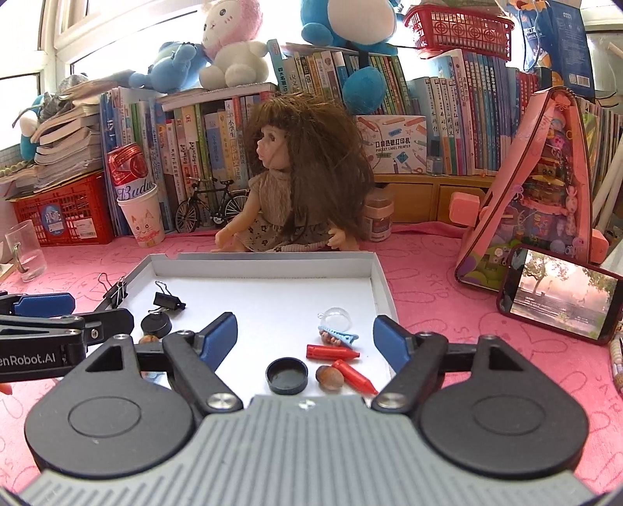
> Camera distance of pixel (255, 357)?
~24.4 cm
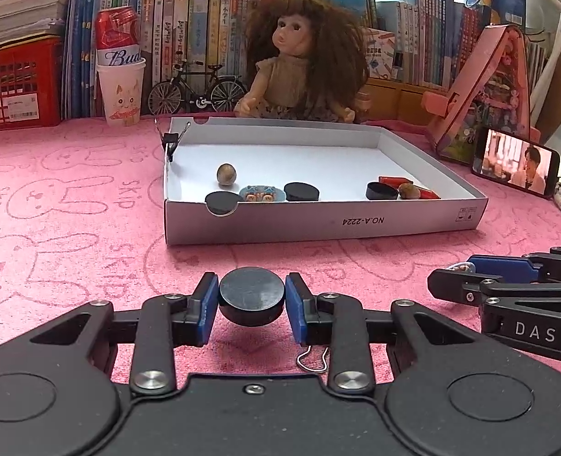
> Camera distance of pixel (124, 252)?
~21.9 cm
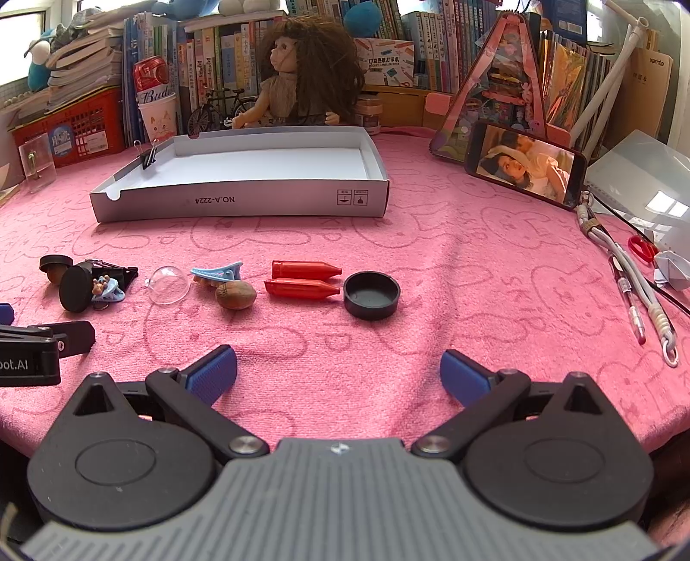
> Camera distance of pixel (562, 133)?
~35.2 cm
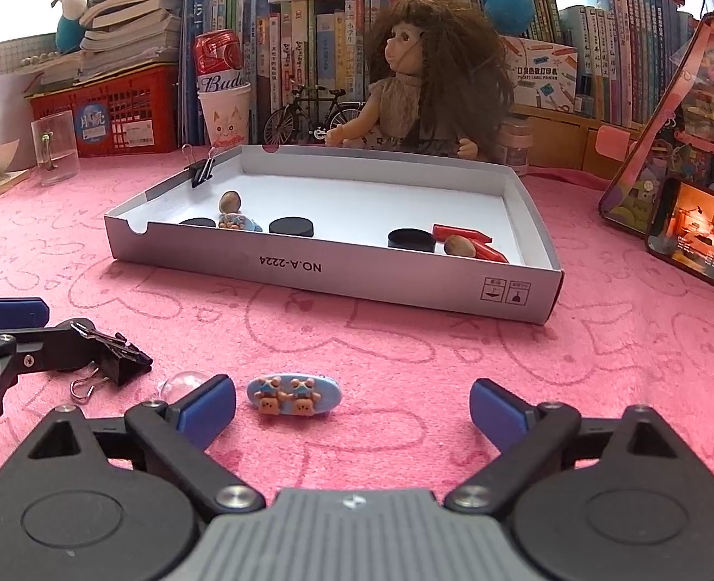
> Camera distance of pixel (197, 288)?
~23.6 cm
